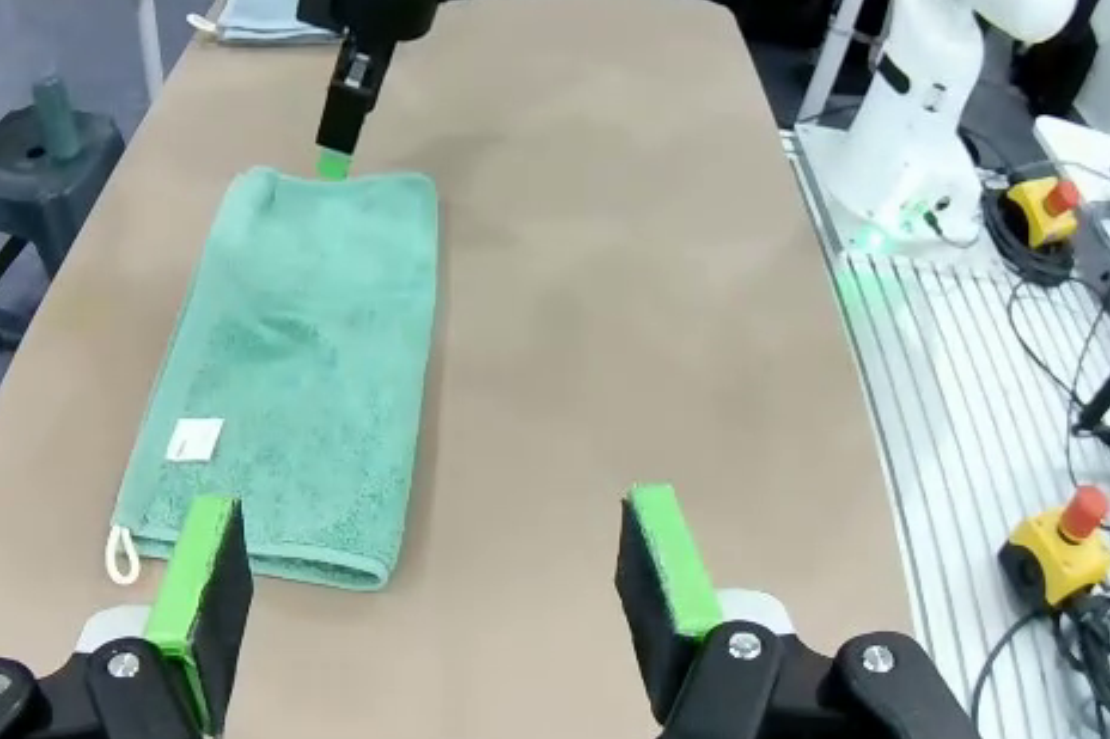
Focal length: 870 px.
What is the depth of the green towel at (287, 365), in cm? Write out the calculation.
Actual span ≈ 16.8 cm
Endpoints: (170, 347), (421, 387)
Span in pixels = √((421 − 170)² + (387 − 347)²) = 254 px
Distance = focal length × actual span ÷ span in pixels = 870 × 16.8 ÷ 254 = 57.5 cm
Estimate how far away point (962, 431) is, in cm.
73.7
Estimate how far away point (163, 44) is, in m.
2.489
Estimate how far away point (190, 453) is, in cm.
51.0
